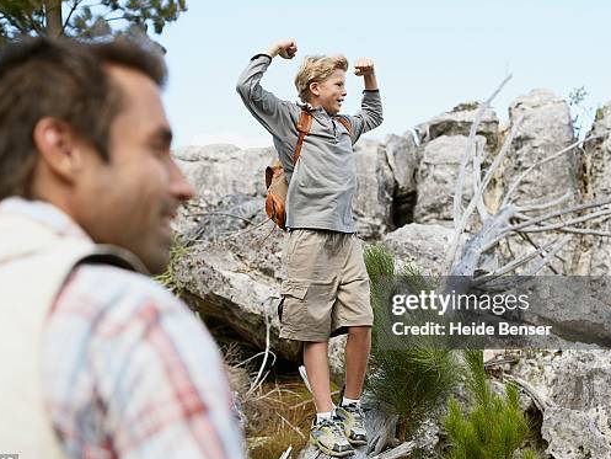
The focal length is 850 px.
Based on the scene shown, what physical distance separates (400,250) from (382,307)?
177 cm

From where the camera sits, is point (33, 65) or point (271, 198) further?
point (271, 198)

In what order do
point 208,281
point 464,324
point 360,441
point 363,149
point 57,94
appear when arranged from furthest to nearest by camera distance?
point 363,149, point 208,281, point 464,324, point 360,441, point 57,94

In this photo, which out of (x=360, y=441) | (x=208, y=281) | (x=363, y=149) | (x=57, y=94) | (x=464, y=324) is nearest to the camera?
(x=57, y=94)

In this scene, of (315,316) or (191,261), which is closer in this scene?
(315,316)

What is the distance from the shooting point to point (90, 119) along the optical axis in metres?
0.76

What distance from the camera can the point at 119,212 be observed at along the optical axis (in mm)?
767

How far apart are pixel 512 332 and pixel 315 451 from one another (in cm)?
246

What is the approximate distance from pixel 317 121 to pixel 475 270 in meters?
2.39

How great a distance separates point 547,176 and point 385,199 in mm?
2056

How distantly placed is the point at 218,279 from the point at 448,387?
2.25 metres

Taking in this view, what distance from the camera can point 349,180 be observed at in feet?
12.8

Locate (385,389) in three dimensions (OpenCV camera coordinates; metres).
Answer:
(0.40, 0.81, 4.30)

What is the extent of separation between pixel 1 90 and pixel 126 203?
0.52 ft

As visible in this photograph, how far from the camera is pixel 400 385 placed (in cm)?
426

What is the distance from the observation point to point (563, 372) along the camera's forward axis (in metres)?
5.24

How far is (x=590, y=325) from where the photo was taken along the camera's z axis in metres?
6.28

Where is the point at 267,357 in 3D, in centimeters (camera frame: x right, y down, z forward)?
(-27, 91, 607)

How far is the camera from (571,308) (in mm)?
6307

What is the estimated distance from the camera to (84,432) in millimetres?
645

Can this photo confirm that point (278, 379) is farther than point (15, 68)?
Yes

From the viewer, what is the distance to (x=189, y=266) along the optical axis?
623 cm

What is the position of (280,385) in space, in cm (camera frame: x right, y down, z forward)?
(-17, 111, 605)
